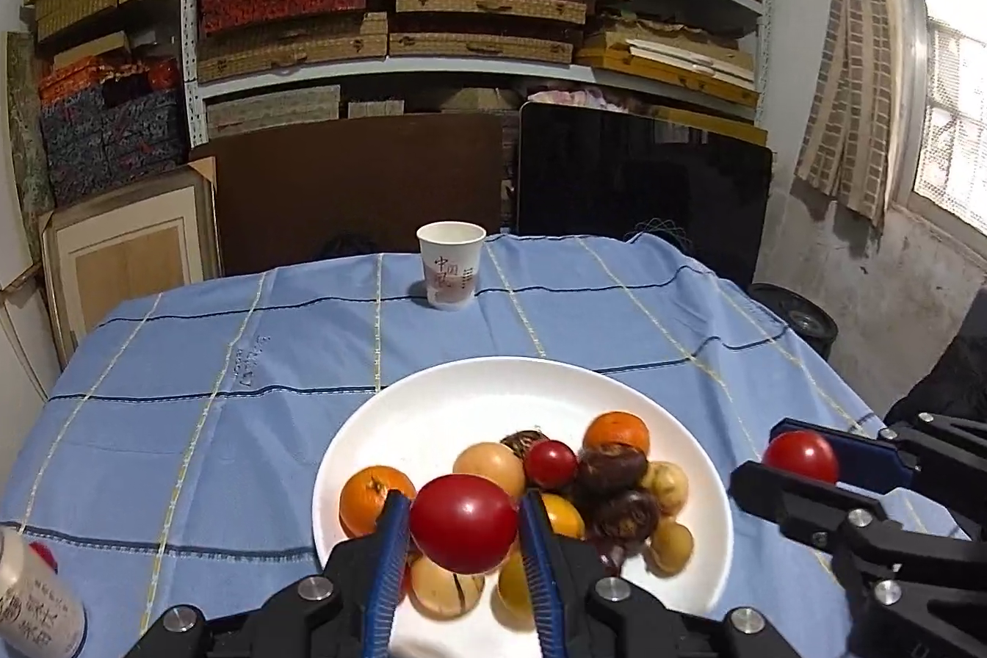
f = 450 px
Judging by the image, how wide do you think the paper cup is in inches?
2.3
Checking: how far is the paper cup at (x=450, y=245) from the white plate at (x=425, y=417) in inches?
7.9
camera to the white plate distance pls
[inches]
13.0
